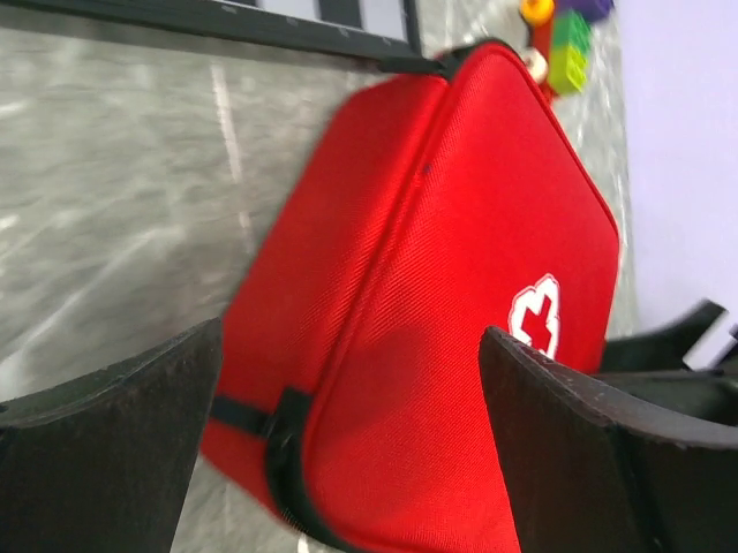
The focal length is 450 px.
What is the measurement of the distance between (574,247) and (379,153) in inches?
5.74

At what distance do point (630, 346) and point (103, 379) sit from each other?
1.211ft

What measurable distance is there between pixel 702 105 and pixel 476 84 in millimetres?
551

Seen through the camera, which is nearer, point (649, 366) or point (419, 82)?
point (419, 82)

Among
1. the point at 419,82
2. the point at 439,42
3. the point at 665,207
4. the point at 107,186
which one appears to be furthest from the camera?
the point at 665,207

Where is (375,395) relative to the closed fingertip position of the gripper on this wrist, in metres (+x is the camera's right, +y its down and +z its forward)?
(0.009, 0.027, 0.024)

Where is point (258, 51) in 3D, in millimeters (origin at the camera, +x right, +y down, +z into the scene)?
(-59, -125, 245)

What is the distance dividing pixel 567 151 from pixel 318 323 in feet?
0.65

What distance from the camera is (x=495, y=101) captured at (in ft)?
0.73

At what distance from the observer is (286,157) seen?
257 millimetres

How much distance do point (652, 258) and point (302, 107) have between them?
611 mm

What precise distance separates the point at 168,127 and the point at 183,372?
0.14 metres

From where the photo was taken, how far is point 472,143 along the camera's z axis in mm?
210

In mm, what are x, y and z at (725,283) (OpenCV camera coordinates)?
(486, 6, 605)

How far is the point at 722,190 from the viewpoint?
23.12 inches

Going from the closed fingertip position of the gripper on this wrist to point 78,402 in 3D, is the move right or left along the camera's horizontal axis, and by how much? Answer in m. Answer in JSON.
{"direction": "left", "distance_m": 0.047}

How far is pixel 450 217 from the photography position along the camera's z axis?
0.652 feet

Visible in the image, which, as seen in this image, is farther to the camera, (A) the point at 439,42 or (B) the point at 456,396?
(A) the point at 439,42

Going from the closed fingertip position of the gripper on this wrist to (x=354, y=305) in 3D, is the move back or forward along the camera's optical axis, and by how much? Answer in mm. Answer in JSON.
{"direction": "forward", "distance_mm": 23}

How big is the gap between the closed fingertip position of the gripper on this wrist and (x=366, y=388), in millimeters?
32

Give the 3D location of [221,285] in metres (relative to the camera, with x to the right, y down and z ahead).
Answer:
(-0.075, 0.003, 0.233)

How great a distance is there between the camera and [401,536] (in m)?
0.18

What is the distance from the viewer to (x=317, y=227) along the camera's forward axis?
0.20 metres

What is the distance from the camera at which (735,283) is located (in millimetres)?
598

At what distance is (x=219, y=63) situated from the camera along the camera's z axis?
0.23 meters

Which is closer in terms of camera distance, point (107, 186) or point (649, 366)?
point (107, 186)

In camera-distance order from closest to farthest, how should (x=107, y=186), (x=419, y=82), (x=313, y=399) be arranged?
(x=313, y=399) < (x=107, y=186) < (x=419, y=82)
